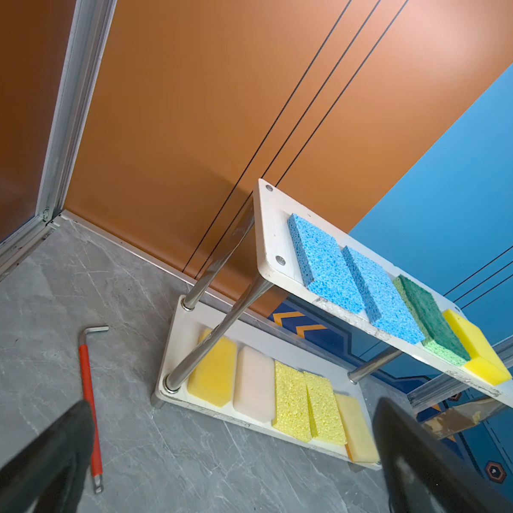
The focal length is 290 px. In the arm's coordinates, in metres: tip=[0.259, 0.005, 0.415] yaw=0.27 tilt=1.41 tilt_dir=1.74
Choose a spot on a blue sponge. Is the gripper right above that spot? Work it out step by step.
Blue sponge: pixel (326, 275)
Going straight down, the gripper lands: below the picture
Offset right in the picture ≈ 0.146 m
Offset up in the picture ≈ 0.190 m
Picture right, in the arm's axes = (cos(yaw), sin(yaw)) = (cos(0.27), sin(0.27)) = (0.964, 0.267)
Picture up, in the arm's axes = (-sin(yaw), cos(yaw)) = (-0.267, 0.964)
Move = offset right · picture right + offset up · picture up = 0.146 · (0.964, 0.267) + 0.190 · (-0.267, 0.964) = (0.090, 0.222) m
Goal = tip + move = (0.259, 0.005) + (0.090, 0.222) = (0.349, 0.227) m
Distance to move = √(0.090² + 0.222²) = 0.240 m
Lined up (within 0.02 m)? 0.240 ≥ 0.02, so no
